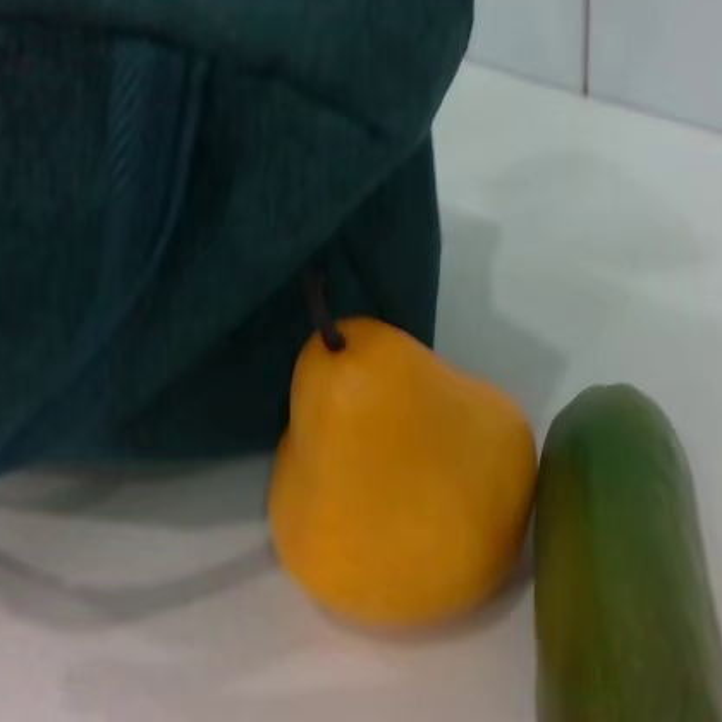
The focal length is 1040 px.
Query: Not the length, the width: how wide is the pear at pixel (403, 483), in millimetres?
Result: 65 millimetres
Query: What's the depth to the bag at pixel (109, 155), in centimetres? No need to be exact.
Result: 19 centimetres
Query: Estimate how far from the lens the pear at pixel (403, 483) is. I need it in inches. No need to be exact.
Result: 10 inches
